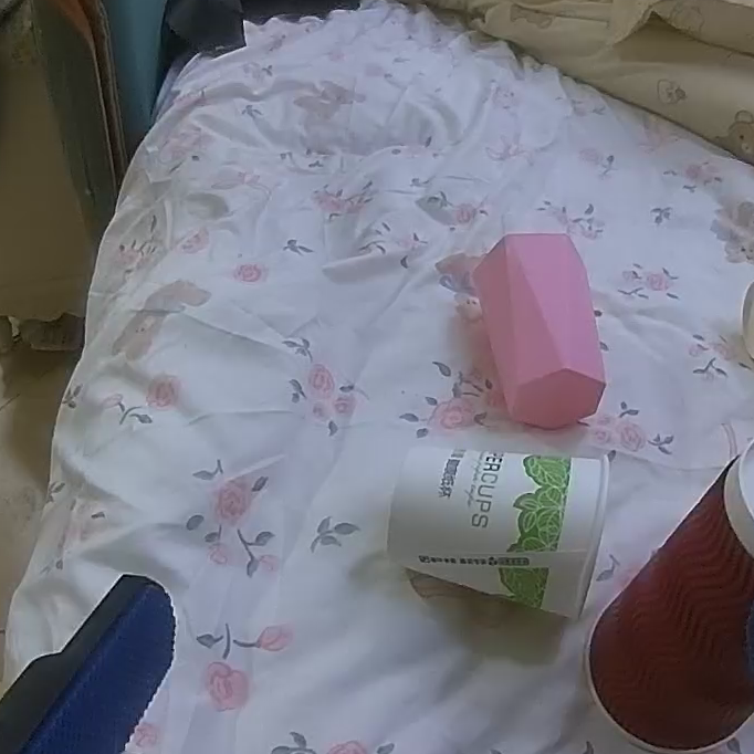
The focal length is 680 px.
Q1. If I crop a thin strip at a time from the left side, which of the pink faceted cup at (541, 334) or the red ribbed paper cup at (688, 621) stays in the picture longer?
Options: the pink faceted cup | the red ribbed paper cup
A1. the red ribbed paper cup

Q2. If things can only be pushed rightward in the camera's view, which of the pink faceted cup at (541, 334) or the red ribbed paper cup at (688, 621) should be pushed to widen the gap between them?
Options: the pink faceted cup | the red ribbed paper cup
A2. the red ribbed paper cup

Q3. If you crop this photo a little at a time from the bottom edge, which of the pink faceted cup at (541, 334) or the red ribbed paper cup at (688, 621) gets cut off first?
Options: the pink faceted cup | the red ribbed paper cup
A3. the red ribbed paper cup

